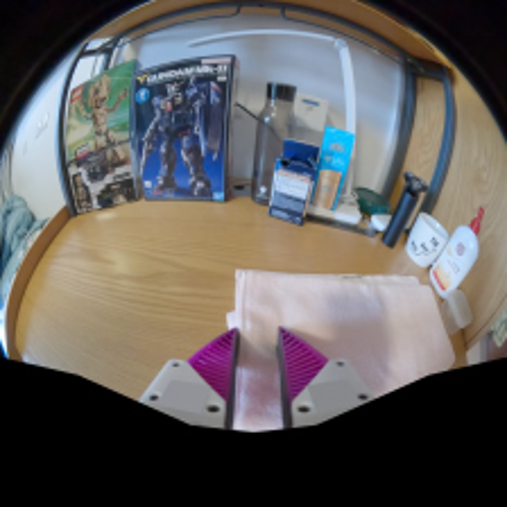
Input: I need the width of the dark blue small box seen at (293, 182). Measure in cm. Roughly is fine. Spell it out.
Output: seven centimetres
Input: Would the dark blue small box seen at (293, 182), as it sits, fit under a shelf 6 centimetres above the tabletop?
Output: no
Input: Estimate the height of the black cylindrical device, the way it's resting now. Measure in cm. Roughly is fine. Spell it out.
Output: fifteen centimetres
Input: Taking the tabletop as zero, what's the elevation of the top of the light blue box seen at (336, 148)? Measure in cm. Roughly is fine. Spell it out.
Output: eighteen centimetres
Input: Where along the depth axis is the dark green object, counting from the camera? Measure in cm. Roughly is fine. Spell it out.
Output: forty-two centimetres
